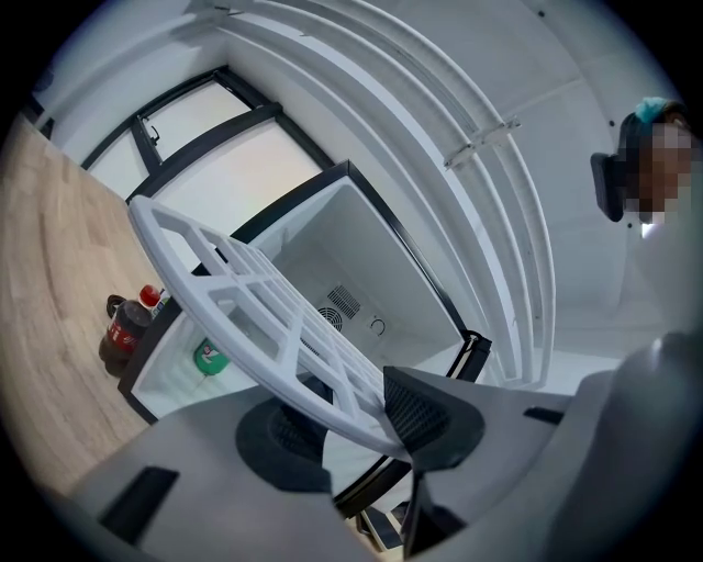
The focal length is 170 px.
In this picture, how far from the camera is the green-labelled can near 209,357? 231 millimeters
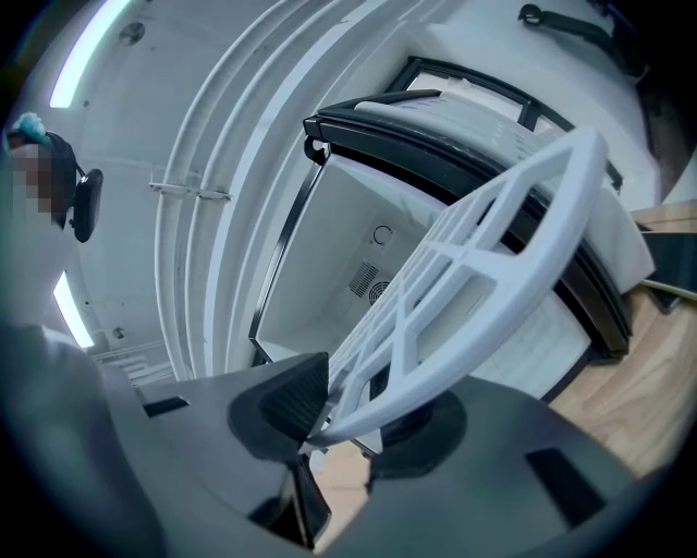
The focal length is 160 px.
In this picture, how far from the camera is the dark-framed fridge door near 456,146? 95 millimeters
